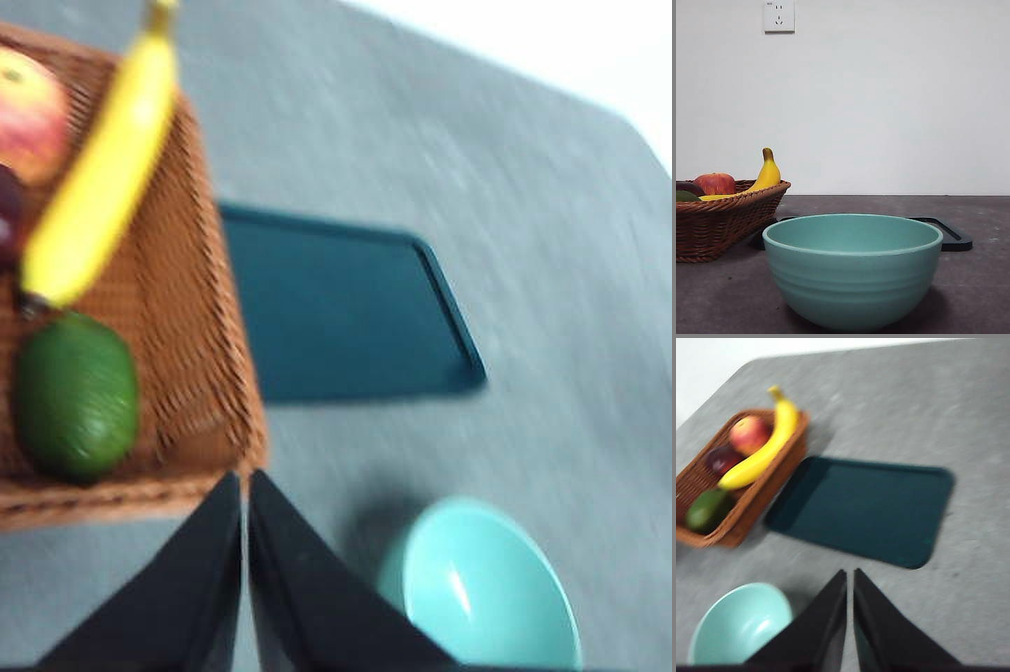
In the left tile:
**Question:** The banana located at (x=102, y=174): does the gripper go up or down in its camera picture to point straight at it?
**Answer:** up

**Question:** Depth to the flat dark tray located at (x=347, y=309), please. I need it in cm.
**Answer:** roughly 48.6 cm

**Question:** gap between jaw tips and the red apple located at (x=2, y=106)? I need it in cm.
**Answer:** roughly 27.9 cm

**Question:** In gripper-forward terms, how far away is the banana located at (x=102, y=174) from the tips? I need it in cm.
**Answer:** roughly 26.1 cm

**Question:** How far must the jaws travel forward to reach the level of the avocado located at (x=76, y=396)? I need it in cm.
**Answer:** roughly 14.7 cm

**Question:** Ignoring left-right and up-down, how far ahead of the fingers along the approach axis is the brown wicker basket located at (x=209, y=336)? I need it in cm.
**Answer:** roughly 21.7 cm

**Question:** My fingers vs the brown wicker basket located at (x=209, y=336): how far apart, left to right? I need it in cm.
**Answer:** left 2.1 cm

